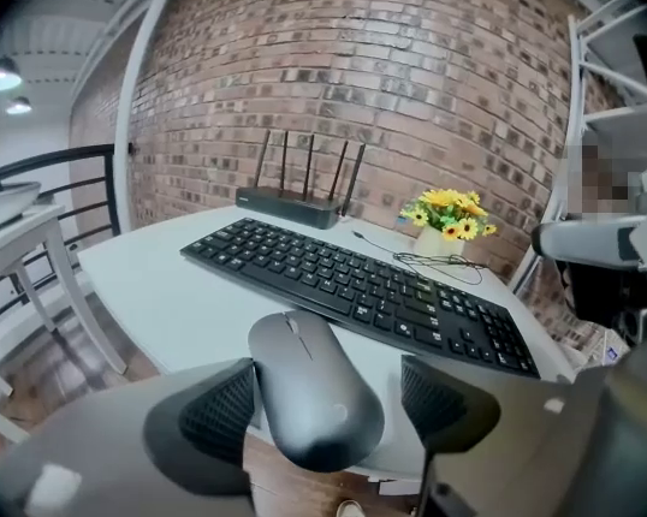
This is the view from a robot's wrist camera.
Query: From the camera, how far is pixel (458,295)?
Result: 20.3 cm.
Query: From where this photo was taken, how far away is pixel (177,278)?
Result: 16.0 cm.
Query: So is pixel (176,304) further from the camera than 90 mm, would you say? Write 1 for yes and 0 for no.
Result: 1
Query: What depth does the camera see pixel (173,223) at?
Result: 27.2 cm.
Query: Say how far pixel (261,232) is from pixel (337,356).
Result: 19.7 cm.
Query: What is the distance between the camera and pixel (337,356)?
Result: 8.7 cm.
